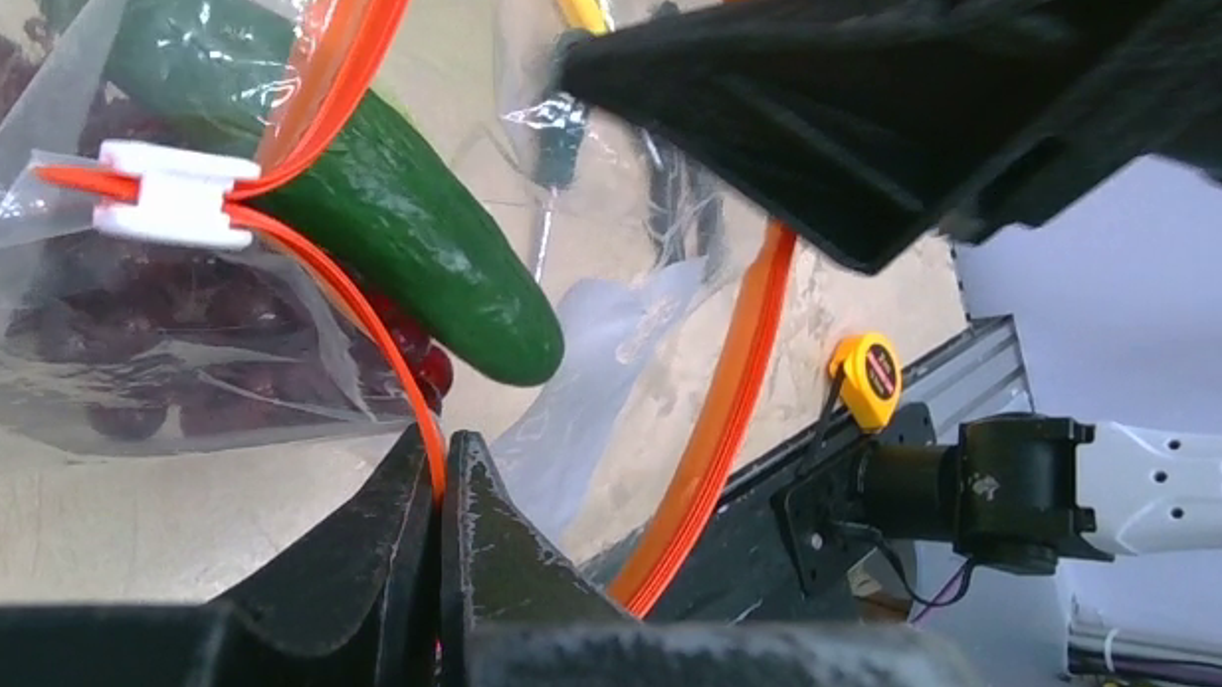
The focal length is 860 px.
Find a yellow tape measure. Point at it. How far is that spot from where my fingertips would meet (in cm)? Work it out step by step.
Where the fingertips would meet: pixel (448, 440), depth ~ 14.8 cm
Yellow tape measure: pixel (866, 359), depth ~ 59.0 cm
Ahead = object depth - fingertip depth = 59.0 - 14.8 = 44.2 cm
Right of the fingertips ~ 26.8 cm
Down from the fingertips ~ 1.8 cm
Straight-line distance = sqrt(ahead**2 + right**2 + down**2) = sqrt(44.2**2 + 26.8**2 + 1.8**2) = 51.7 cm
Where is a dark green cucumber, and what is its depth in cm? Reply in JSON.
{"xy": [377, 204], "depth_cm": 15.5}
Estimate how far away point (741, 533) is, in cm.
50.8
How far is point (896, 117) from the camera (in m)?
0.158
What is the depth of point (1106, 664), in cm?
73.4
